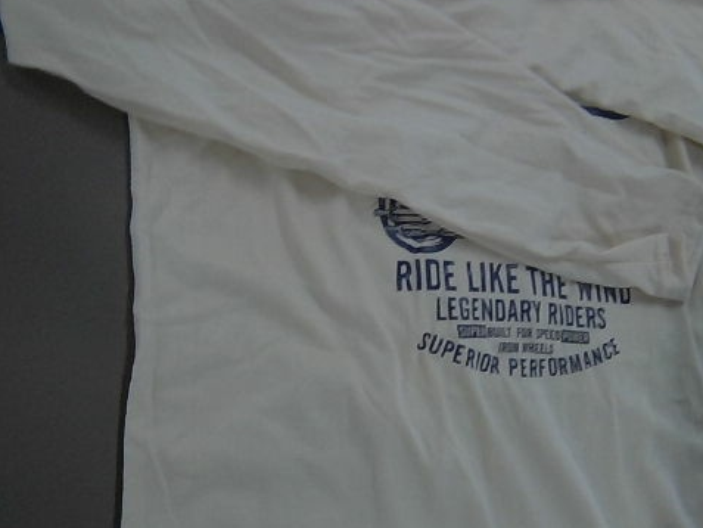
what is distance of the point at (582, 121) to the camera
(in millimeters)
about 405 millimeters
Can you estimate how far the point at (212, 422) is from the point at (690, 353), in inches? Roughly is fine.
about 11 inches
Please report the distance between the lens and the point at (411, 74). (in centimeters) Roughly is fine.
about 37 centimeters
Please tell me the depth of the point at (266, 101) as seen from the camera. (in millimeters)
about 333 millimeters
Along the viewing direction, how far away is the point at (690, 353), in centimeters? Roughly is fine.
about 41 centimeters
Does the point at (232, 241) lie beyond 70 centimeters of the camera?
nope
